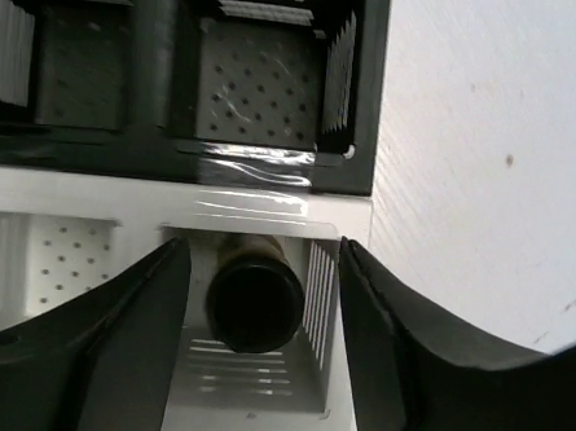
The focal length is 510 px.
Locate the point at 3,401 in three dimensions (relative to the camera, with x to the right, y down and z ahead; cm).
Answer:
(-2.9, 1.9, 5.1)

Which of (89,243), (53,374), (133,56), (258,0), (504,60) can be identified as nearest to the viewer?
(53,374)

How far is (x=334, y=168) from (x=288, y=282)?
5.0 cm

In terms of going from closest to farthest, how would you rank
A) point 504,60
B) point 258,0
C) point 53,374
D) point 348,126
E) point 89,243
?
1. point 53,374
2. point 348,126
3. point 258,0
4. point 89,243
5. point 504,60

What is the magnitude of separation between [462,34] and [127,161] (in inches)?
9.72

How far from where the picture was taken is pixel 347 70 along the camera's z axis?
0.726 feet

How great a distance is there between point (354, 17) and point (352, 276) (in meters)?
0.139

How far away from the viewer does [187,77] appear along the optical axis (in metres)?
0.247

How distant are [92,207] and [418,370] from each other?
16.6 cm

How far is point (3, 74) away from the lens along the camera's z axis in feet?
0.805

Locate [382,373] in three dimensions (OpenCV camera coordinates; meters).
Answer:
(0.015, 0.026, 0.084)

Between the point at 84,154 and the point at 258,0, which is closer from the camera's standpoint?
the point at 84,154

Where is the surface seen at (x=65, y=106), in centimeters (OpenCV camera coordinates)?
(-13.2, -6.4, 29.5)

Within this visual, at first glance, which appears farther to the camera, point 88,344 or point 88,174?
point 88,174

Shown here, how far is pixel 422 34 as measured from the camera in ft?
1.090

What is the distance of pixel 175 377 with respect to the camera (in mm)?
224

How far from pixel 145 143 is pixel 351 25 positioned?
0.103 metres

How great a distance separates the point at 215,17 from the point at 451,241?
0.693 feet

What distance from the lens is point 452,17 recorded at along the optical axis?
13.10 inches

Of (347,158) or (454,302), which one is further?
(454,302)

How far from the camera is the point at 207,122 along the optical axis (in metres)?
0.303

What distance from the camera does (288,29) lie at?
0.987 feet

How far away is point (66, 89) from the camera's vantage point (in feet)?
0.964
